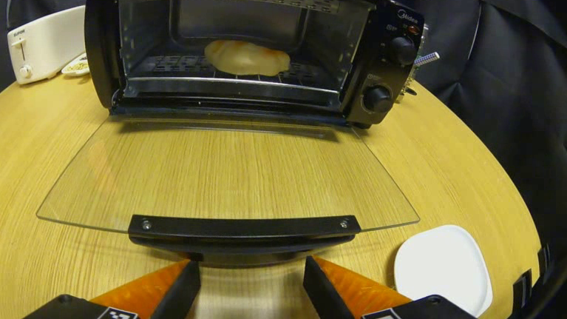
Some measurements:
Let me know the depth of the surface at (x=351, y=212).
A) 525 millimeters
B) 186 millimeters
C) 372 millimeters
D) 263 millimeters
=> B) 186 millimeters
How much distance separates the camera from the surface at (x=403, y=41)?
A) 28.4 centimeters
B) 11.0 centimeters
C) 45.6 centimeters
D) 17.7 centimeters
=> D) 17.7 centimeters
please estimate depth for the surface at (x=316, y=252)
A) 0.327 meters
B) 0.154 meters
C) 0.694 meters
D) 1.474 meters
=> B) 0.154 meters
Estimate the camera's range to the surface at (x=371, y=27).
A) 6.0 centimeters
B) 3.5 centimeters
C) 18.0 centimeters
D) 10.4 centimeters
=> C) 18.0 centimeters
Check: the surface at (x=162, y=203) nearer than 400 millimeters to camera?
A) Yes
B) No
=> A) Yes
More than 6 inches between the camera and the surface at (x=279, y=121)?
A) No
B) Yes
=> B) Yes
